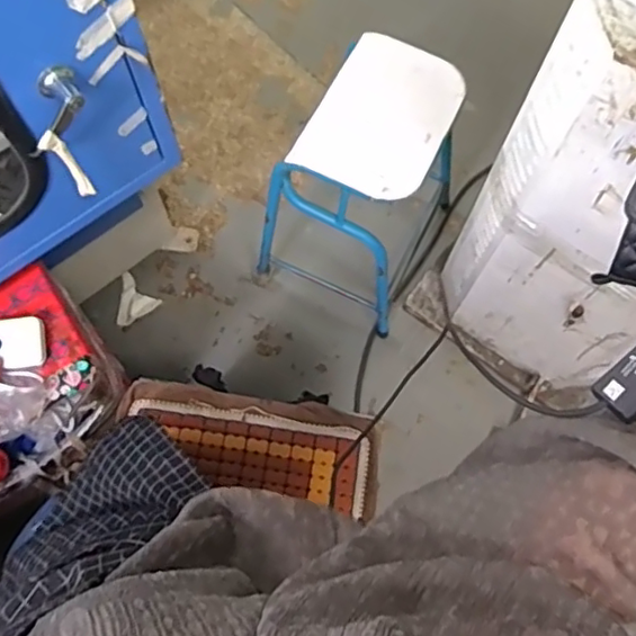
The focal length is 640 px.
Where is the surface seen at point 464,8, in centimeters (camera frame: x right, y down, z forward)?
(46.9, -99.2, 200.2)

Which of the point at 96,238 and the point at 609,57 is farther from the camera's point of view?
the point at 96,238

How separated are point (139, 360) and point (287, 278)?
38.1 cm

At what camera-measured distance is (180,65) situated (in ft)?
5.717

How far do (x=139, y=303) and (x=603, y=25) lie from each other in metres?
1.123

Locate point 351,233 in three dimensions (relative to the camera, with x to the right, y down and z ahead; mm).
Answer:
(62, -155, 1171)

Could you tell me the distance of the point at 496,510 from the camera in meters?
0.422

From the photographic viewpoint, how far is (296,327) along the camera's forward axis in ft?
4.864

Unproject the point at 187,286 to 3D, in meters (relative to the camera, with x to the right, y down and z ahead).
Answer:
(-0.302, -0.074, 1.504)

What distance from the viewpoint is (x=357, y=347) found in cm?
146.3

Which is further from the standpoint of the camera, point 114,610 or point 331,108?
point 331,108

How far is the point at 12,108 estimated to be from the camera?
0.651 meters

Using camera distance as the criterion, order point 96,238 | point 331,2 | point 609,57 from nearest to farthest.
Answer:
point 609,57 → point 96,238 → point 331,2

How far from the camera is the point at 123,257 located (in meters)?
1.428

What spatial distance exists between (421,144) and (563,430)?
0.708 metres

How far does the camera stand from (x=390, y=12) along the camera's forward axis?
2.007 meters

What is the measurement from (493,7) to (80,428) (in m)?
1.769

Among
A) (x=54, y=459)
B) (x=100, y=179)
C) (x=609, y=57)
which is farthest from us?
(x=54, y=459)

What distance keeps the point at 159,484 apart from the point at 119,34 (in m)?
0.481

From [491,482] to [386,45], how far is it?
91.5 cm

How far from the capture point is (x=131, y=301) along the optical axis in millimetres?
1485

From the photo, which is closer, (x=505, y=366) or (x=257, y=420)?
(x=257, y=420)

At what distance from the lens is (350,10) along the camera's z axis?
1.990 metres
